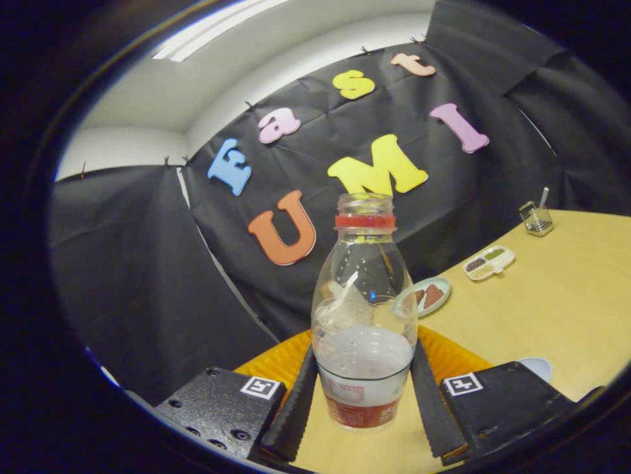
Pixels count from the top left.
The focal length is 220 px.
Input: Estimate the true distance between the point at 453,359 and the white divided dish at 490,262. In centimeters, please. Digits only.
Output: 60.8
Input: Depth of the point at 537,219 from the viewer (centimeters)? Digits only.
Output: 39.1
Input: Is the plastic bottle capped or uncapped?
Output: Uncapped
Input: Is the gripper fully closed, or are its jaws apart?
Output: The gripper's jaws are apart, with a bottle held between them.
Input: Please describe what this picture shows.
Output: A gripper with black jaws holds a clear plastic bottle near a light wooden table set with small dishes, in front of a black cloth backdrop decorated with colorful letters reading "Fast UMI".
